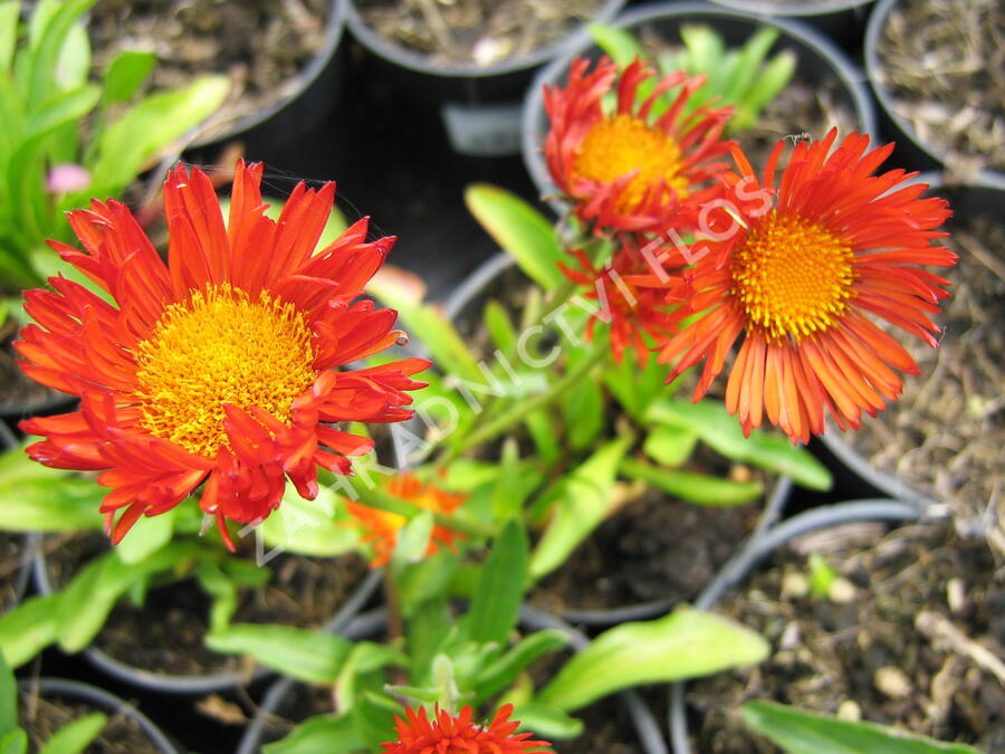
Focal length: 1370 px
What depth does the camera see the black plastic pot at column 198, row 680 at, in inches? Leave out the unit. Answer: 13.8
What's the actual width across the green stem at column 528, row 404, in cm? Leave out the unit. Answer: 0.3
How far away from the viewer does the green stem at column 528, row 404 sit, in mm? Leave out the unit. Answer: 314
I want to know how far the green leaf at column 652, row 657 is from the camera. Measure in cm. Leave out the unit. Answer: 32.2
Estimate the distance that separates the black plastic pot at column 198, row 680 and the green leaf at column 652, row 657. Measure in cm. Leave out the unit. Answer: 11.7
